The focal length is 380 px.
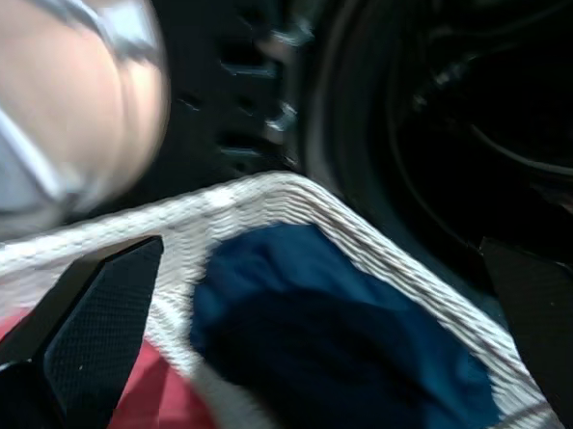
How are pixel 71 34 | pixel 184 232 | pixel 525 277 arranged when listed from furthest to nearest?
pixel 184 232, pixel 71 34, pixel 525 277

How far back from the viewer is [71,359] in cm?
6.7

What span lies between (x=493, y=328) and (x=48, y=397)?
0.865 ft

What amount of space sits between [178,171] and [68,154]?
82 millimetres

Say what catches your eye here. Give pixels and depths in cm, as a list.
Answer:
- navy garment (340,334): 20.9 cm

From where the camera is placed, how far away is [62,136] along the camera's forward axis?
0.206 m

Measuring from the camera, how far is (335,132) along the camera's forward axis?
0.282 meters

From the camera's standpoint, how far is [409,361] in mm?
209

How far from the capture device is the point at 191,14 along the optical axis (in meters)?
0.198

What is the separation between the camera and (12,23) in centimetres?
17.5

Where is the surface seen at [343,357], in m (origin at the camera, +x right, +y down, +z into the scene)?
(0.031, 0.078, 0.207)

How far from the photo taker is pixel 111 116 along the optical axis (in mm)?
223

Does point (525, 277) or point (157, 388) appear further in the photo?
point (157, 388)

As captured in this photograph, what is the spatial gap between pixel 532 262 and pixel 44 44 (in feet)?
0.737

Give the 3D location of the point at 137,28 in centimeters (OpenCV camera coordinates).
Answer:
(-7.9, -9.9, 19.8)

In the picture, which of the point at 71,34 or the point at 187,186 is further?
the point at 187,186

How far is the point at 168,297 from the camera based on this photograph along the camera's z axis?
0.265 m

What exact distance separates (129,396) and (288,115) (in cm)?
20.5
